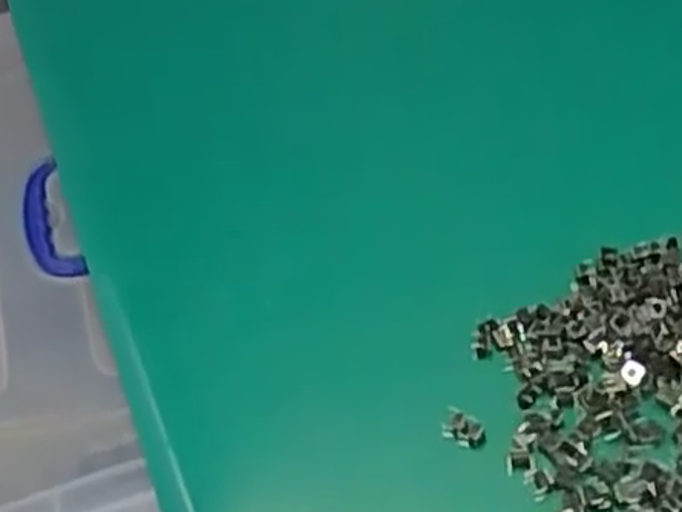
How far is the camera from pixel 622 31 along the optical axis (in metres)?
0.58

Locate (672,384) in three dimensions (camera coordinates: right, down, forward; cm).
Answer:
(10.6, 4.1, 32.4)

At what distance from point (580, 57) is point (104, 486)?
435 mm

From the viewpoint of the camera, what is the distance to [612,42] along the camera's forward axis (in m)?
0.59

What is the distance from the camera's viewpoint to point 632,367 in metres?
0.33

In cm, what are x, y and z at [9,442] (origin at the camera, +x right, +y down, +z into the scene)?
(-24.1, 13.7, 79.2)

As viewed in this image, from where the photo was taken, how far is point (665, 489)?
0.30 metres

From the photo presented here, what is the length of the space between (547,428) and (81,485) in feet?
1.63

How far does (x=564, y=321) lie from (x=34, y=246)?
26.66 inches

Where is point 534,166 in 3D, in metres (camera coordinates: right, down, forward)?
(0.131, -0.060, 0.691)

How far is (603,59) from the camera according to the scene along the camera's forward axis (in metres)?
0.60

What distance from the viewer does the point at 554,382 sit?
1.094ft

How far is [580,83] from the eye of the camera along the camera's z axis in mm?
615

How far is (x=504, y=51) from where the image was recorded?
601 millimetres

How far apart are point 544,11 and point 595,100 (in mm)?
78

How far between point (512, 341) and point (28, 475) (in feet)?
1.80

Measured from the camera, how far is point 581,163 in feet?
2.22

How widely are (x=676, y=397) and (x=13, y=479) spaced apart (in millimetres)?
598
